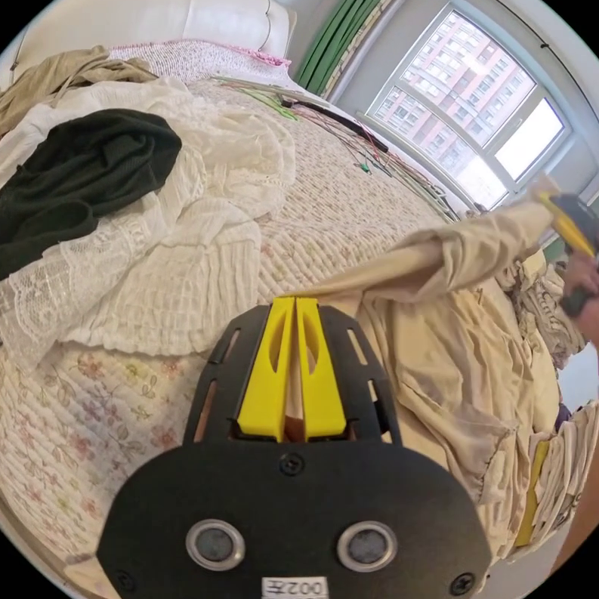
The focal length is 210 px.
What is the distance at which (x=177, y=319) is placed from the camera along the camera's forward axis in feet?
0.363

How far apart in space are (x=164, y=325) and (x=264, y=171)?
190 mm

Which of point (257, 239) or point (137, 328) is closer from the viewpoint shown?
point (137, 328)

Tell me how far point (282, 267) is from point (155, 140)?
14.7cm

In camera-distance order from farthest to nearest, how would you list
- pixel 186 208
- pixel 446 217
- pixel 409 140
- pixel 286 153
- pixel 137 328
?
pixel 409 140
pixel 446 217
pixel 286 153
pixel 186 208
pixel 137 328

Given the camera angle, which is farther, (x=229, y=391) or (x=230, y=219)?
(x=230, y=219)

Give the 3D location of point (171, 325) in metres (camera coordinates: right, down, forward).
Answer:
(-0.072, 0.015, 0.107)

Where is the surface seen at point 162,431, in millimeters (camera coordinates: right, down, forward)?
(-79, 76, 94)

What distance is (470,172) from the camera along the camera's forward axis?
1.486 metres

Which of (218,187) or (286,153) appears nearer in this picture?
(218,187)

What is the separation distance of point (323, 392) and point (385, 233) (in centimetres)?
29.2

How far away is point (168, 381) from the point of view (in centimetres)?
10.9

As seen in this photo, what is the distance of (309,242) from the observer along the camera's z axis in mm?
203

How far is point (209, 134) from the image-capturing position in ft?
0.538

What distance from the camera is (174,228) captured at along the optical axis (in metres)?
0.118

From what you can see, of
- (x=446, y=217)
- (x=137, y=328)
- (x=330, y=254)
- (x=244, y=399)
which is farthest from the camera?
(x=446, y=217)

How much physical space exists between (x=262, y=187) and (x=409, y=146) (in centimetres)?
201.4

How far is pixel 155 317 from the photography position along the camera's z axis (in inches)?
4.00

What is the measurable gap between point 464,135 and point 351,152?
75.26 inches

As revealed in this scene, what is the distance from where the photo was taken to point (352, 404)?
6.6 cm

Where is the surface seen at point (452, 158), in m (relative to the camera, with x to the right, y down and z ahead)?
(1.489, -1.370, 1.471)

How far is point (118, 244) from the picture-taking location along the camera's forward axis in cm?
8.1

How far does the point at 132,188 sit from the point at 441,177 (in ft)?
7.404
